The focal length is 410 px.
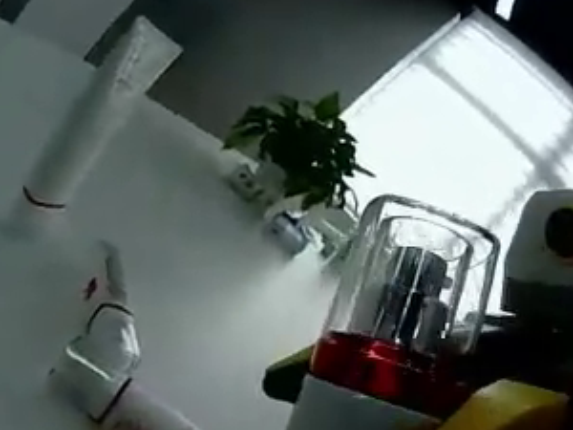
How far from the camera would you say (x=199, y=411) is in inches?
10.43

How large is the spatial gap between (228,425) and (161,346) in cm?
8.2

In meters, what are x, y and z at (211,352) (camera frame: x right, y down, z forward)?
(-0.070, 0.122, 0.347)

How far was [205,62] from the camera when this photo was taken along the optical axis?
2804 millimetres

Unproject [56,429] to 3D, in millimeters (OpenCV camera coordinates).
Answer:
(-124, 103, 164)

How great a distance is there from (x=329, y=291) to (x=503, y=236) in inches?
69.14

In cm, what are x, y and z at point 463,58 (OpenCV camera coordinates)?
(114.0, -111.4, 240.5)

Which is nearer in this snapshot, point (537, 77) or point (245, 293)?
point (245, 293)

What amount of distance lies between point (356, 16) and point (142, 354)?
2.834 meters

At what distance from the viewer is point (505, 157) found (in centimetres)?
226.2

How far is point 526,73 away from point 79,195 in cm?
279.9

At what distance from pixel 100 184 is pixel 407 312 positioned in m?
0.454

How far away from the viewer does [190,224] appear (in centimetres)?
59.1

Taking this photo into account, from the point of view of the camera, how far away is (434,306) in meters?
0.092

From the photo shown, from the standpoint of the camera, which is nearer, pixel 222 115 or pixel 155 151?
pixel 155 151

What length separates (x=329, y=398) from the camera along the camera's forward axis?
0.269 ft

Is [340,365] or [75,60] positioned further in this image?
[75,60]

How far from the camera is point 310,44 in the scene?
2.634 metres

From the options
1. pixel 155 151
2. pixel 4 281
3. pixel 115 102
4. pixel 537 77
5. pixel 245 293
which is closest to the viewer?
pixel 4 281

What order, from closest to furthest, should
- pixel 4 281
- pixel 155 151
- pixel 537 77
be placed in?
1. pixel 4 281
2. pixel 155 151
3. pixel 537 77

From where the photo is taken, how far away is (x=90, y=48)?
2435 mm

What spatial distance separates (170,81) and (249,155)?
1673 millimetres

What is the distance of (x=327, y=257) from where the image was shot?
133.3 centimetres
